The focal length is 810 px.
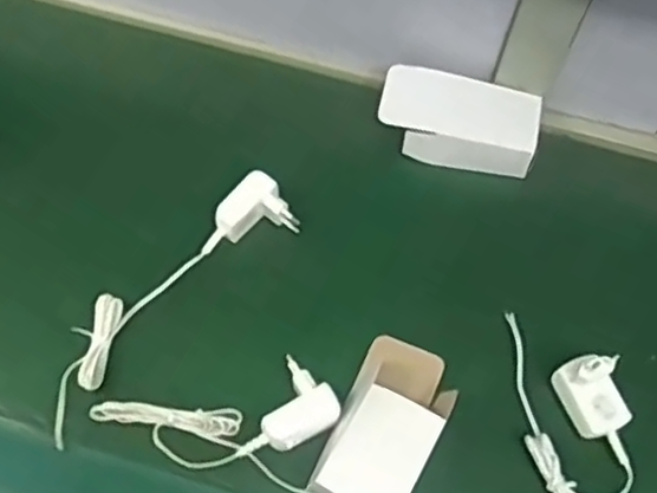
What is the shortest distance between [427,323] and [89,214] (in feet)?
1.140

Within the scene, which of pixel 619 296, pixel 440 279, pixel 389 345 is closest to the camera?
pixel 389 345

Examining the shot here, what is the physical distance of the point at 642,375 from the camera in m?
0.687

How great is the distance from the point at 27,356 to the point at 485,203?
1.519ft

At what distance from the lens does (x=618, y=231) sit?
0.752 metres

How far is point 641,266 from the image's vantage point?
0.732 m

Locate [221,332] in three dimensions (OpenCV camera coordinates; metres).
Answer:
(-0.110, 0.089, 0.835)

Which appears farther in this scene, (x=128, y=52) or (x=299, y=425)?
(x=128, y=52)

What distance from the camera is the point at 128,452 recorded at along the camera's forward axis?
61.5 cm

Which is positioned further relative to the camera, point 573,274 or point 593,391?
point 573,274

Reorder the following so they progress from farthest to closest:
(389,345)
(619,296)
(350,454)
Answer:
(619,296) > (389,345) > (350,454)

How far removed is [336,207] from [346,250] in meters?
0.045

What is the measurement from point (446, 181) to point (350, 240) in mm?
115

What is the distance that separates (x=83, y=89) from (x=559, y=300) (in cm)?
49.1

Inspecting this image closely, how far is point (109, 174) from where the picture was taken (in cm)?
78.0

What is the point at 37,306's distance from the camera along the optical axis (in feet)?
2.517

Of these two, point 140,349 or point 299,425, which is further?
point 140,349

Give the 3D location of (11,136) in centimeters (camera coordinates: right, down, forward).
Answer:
(-30.0, -10.4, 76.7)

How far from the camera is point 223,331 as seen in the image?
0.835 meters

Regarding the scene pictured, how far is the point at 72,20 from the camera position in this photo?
75.5 centimetres

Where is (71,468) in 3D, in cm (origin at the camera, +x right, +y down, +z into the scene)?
(-19.3, 16.7, 61.0)

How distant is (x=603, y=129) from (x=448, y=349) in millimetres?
256

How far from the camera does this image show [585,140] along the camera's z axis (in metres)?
0.752
